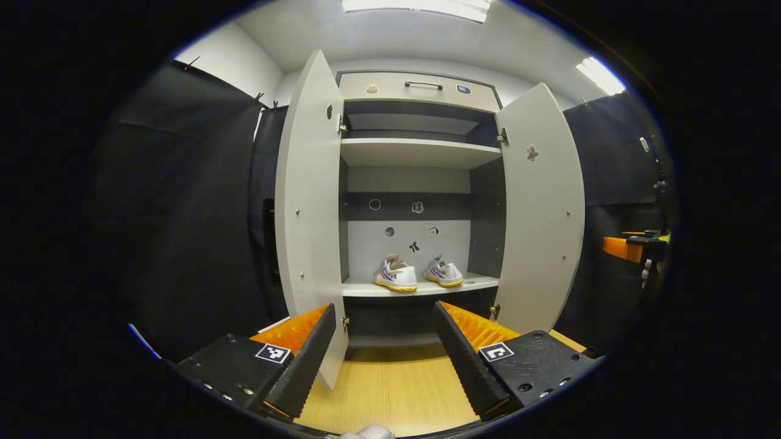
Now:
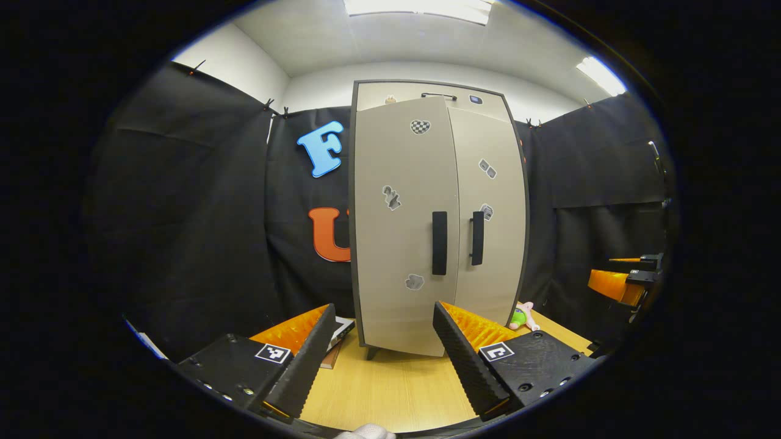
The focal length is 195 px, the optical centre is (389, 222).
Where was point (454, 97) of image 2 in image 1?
[439, 87]
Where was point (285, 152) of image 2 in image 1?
[271, 145]
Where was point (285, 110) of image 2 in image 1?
[275, 103]
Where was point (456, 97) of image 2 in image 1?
[441, 86]
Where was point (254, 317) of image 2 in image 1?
[237, 311]
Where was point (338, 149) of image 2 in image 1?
hidden
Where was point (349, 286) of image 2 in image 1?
hidden
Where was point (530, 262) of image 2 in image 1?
hidden
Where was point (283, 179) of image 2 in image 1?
[268, 172]
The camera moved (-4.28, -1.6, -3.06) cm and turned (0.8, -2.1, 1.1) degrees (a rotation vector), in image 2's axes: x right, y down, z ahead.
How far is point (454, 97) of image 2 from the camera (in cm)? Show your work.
In image 1: (439, 87)
Lens distortion: too large to triangulate
Depth ~ 47.0 cm
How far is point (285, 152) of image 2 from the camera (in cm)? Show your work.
In image 1: (271, 145)
Lens distortion: too large to triangulate
Depth ~ 92.4 cm
